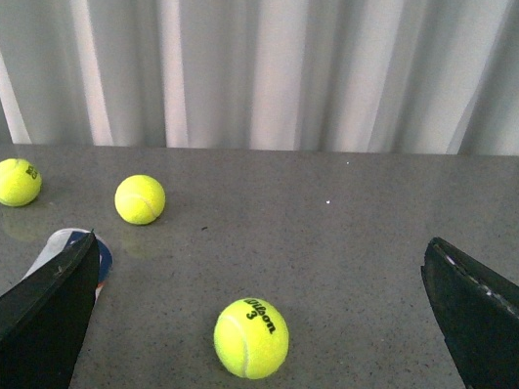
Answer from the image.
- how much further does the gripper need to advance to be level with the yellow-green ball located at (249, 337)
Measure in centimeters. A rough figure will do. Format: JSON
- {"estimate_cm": 13}
